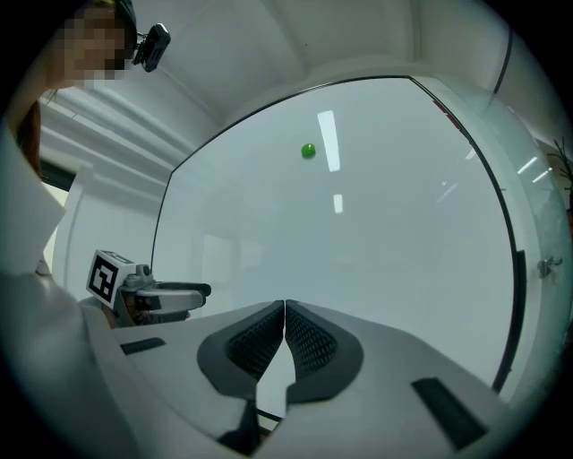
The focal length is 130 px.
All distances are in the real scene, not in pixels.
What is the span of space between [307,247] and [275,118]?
40.1 cm

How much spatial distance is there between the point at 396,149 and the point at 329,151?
0.13 metres

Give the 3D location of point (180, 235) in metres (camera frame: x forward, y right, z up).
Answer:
(0.413, -0.371, -0.008)

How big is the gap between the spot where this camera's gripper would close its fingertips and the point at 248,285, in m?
0.17

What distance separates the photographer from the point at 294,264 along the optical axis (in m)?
0.23

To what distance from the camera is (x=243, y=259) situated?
0.895ft

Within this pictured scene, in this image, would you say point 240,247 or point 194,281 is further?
point 194,281

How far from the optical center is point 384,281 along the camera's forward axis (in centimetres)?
16.4

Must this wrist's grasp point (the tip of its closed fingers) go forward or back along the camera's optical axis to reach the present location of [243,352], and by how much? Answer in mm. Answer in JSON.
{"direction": "back", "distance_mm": 50}

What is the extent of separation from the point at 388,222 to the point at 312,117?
0.31m

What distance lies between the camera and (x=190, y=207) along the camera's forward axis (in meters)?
0.42

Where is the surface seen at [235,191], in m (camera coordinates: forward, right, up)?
(0.332, -0.130, 0.108)

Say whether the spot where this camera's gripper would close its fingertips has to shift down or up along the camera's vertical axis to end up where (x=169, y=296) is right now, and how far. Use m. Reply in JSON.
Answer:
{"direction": "down", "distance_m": 0.031}

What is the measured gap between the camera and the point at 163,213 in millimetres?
556

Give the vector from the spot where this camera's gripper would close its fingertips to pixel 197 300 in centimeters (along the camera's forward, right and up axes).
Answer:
(5.7, -11.9, -4.4)

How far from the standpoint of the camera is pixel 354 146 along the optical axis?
226 millimetres

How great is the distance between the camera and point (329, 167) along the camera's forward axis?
23.9 centimetres

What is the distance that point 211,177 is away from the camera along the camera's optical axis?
40.3 cm

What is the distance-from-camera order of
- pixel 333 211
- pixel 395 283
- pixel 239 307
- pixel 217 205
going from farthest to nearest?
pixel 217 205, pixel 239 307, pixel 333 211, pixel 395 283

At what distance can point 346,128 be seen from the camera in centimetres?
24.2

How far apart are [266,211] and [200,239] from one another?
222mm

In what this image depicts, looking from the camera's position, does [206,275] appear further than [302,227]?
Yes

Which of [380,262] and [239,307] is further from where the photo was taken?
[239,307]

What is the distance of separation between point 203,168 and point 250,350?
57.7cm

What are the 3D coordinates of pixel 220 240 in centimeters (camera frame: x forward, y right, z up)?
(31.3, -15.7, -1.8)

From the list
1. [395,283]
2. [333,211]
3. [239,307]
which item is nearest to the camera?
[395,283]

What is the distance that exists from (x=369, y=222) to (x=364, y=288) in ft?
0.32
